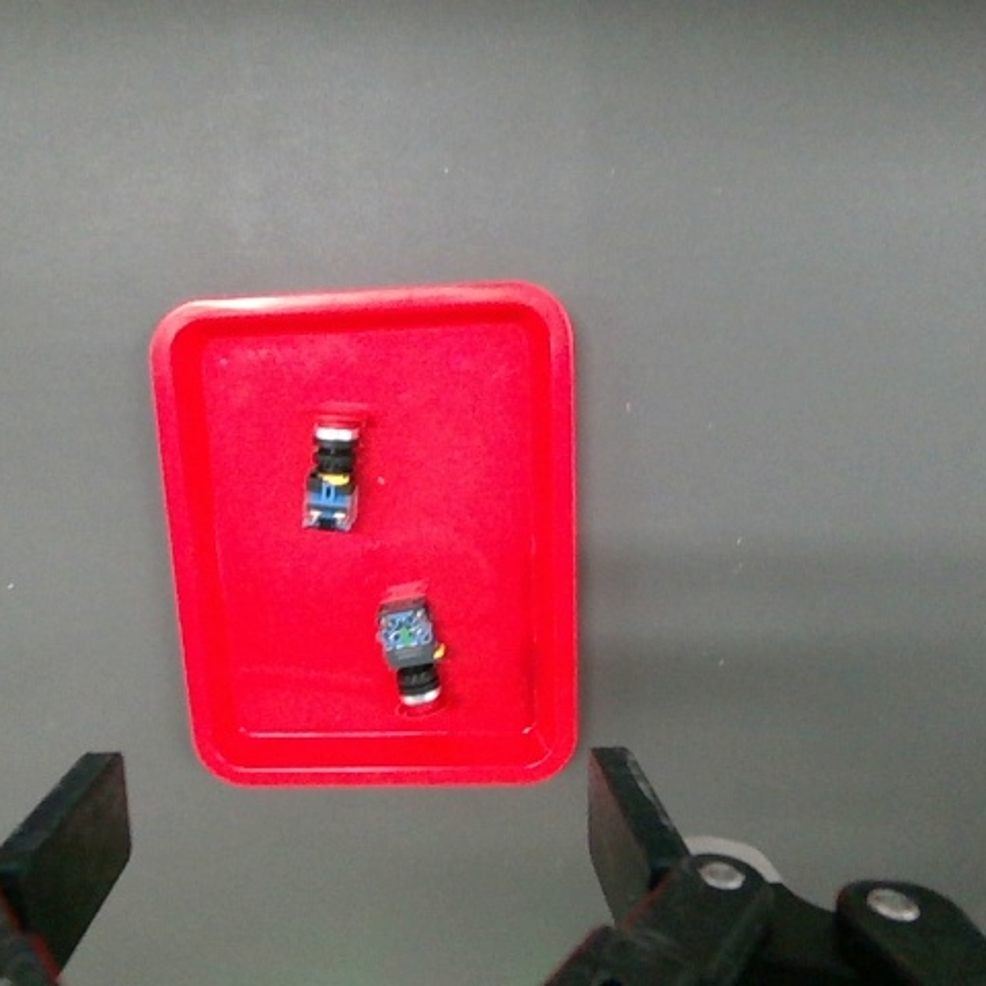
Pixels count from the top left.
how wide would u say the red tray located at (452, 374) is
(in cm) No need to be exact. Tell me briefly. To fit around the red tray located at (452, 374), the fingers should spread 27 centimeters.
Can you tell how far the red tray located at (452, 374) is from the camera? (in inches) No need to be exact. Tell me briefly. Measured from the camera, the red tray located at (452, 374) is 21 inches away.
